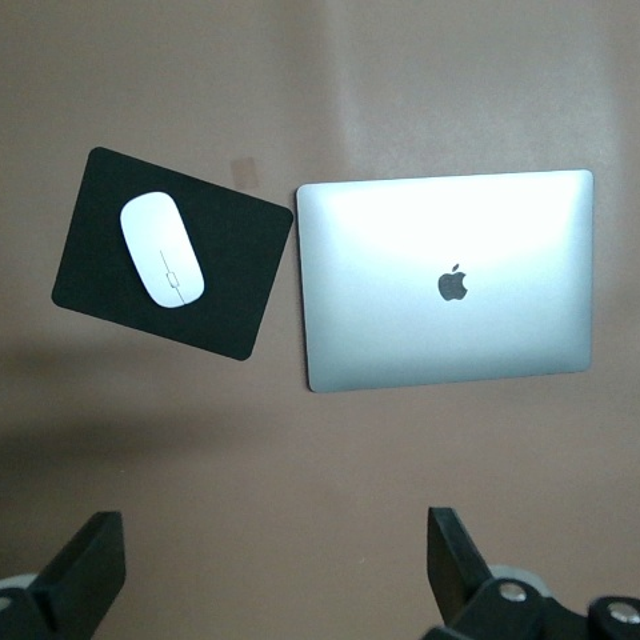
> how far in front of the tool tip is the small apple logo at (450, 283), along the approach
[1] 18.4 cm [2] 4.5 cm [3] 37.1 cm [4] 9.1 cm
3
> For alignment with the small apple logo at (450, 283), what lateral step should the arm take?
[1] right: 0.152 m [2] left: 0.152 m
1
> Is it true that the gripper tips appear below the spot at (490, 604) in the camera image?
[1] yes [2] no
2
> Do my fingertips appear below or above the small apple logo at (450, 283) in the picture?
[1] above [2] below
2
